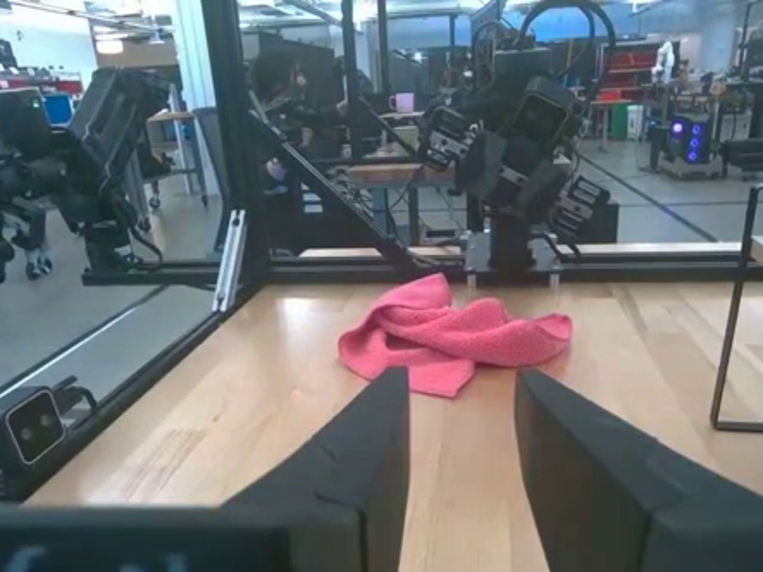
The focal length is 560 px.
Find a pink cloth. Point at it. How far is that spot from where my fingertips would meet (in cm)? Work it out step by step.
Where the fingertips would meet: pixel (454, 408), depth ≈ 10.9 cm
Pink cloth: pixel (428, 336), depth ≈ 56.3 cm
Forward = object depth − fingertip depth = 56.3 − 10.9 = 45.4 cm
Right of the fingertips ≈ 1.8 cm
Down from the fingertips ≈ 0.6 cm
Straight-line distance = √(forward² + right² + down²) = √(45.4² + 1.8² + 0.6²) = 45.4 cm
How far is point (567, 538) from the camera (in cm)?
8.1
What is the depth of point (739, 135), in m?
4.566
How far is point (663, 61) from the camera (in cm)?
455.3
